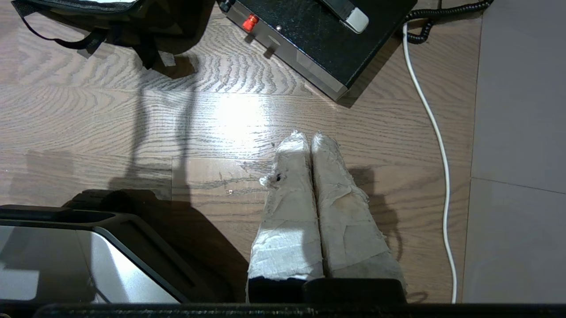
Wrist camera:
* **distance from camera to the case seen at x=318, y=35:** 41.2 centimeters
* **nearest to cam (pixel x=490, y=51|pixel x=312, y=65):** Pixel x=312, y=65
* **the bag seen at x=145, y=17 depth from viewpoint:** 43.4 centimeters
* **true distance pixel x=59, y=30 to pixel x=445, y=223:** 87.0 centimeters
